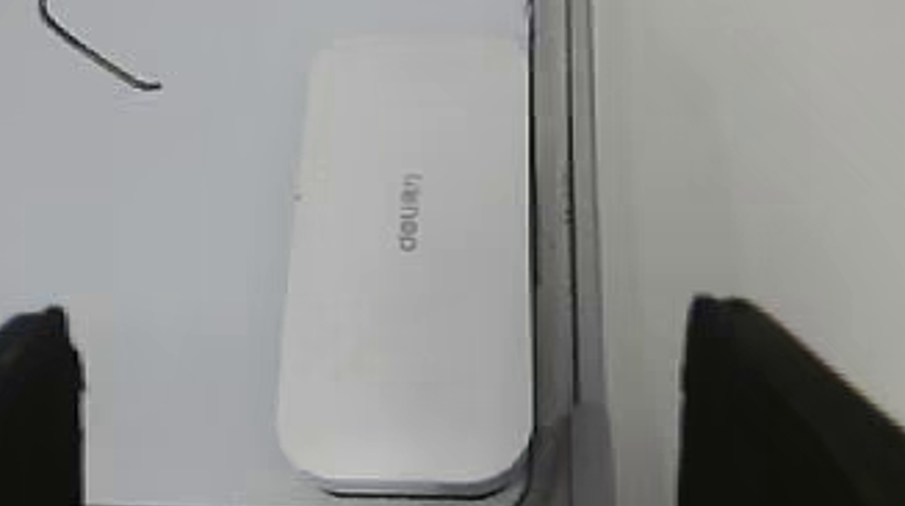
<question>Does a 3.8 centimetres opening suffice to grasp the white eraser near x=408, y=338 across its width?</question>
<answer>nope</answer>
